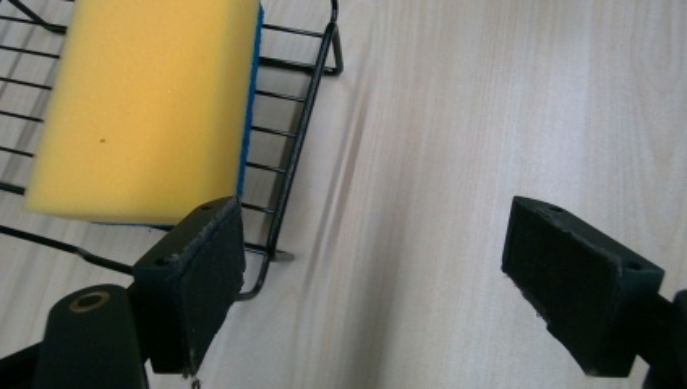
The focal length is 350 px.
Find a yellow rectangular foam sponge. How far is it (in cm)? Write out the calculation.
Pixel: (140, 153)
Endpoints: (52, 95), (245, 119)
Apparent span = √((245 − 52)² + (119 − 95)²) = 194 px
Actual span ≈ 7.3 cm
Distance = focal length × actual span / apparent span = 350 × 7.3 / 194 = 13.2 cm
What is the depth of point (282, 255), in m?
0.18
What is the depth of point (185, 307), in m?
0.07
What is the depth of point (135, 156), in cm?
12.5
